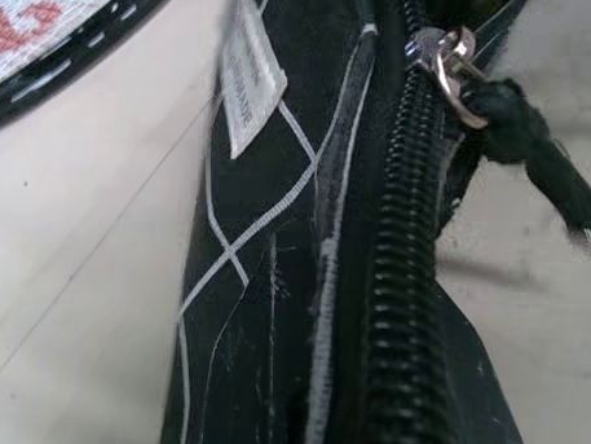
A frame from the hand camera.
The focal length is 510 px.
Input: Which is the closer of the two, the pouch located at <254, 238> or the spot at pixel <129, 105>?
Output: The nearer one is the pouch located at <254, 238>.
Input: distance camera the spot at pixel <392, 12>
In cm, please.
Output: Approximately 8.0 centimetres.
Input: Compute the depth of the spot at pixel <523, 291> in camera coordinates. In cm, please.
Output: Around 12.8 centimetres.
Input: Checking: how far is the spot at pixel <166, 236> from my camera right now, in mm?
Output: The camera is 189 millimetres from the spot at pixel <166, 236>.
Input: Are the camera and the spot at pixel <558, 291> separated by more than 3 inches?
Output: Yes.
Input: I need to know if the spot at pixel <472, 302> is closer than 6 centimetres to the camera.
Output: No.
